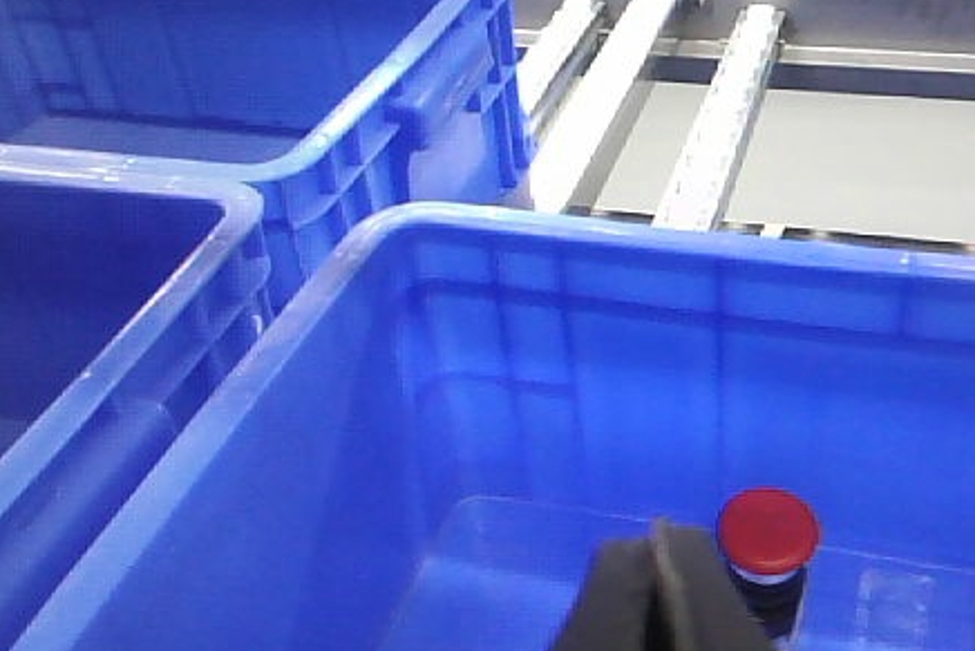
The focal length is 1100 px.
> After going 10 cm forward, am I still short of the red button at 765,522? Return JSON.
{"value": true}
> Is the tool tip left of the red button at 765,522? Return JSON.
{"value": true}
